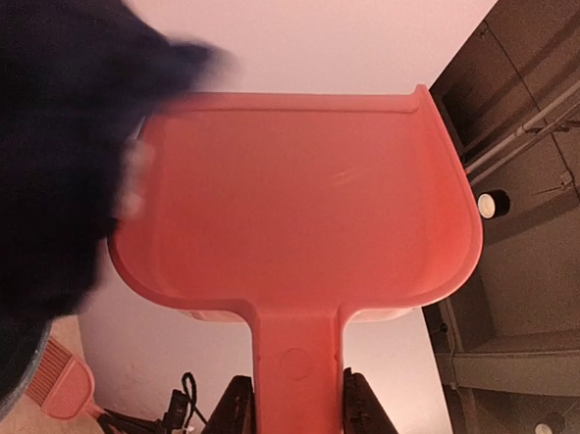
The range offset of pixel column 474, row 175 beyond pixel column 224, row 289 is 2.1 m.
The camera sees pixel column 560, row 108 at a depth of 1.4 m.
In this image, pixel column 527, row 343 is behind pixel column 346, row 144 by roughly 2.1 m.
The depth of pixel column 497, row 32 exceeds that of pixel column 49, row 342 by 2.0 m.
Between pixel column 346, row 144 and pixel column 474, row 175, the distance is 2.5 m.
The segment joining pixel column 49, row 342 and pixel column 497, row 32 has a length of 3.4 m.
